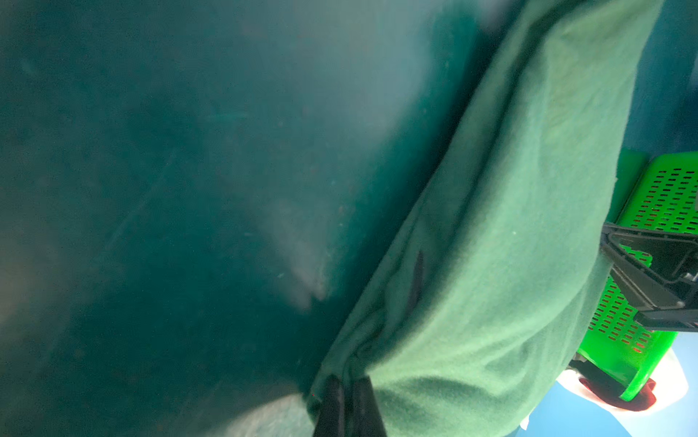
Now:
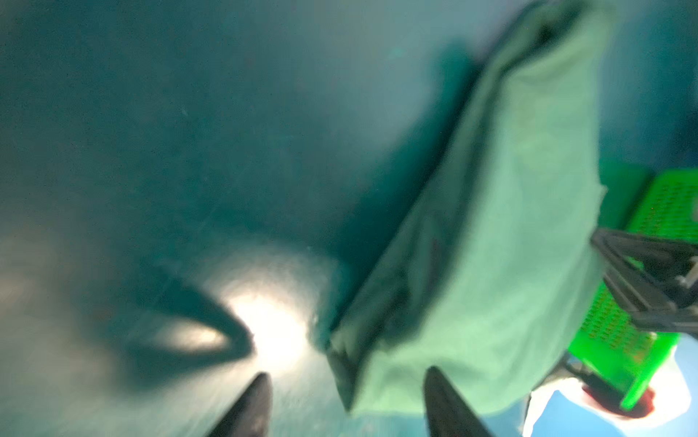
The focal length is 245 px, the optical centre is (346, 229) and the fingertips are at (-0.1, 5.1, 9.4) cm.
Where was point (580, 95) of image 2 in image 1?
[627, 66]
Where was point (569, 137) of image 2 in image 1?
[605, 119]
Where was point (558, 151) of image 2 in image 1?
[591, 138]
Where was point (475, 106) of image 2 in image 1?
[498, 76]
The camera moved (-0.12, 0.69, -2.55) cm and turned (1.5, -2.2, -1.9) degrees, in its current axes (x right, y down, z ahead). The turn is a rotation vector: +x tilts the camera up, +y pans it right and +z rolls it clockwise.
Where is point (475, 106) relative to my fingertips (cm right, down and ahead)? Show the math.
In image 1: (498, 76)
Lens distortion: small
Without the rotation = (498, 76) rotated by (-1.5, 2.2, 1.9) degrees = (514, 86)
Disparity in x = 514 - 475 = 39 px
Pixels from centre = 514 - 346 = 168 px
Depth = (focal length * move right - pixels from centre * move ahead) / disparity = (245 * (-0.12) - 168 * (-2.55)) / 39 = (-29.4 - (-428.4)) / 39 = 399 / 39 = 10.2 cm
Right of the camera ≈ 5.4 cm
Down from the camera ≈ -4.8 cm
From the fingertips = (right, down, depth) - fingertips = (5.4, -4.8, 10.2) - (-0.1, 5.1, 9.4) = (5.5, -9.9, 0.8) cm
If I closed now, would that point be between the fingertips? no
